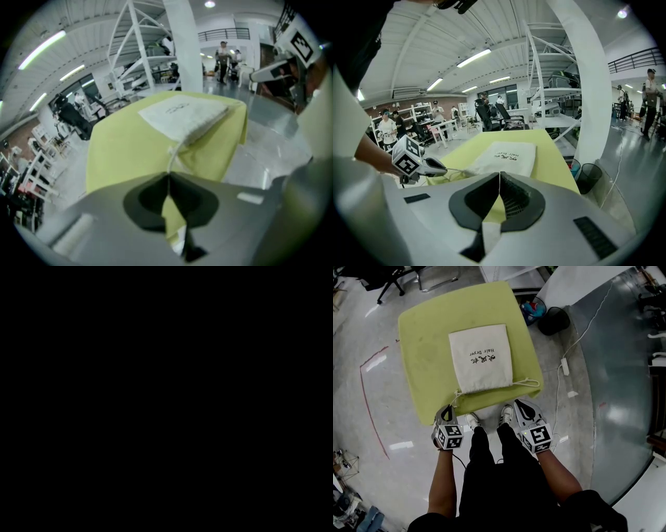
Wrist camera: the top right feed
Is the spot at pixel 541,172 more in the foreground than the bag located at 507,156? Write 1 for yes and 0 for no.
1

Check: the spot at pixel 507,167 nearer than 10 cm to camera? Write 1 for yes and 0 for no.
0

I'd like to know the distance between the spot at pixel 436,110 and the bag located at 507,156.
3.227 m

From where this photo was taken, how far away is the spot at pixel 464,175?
0.267 m

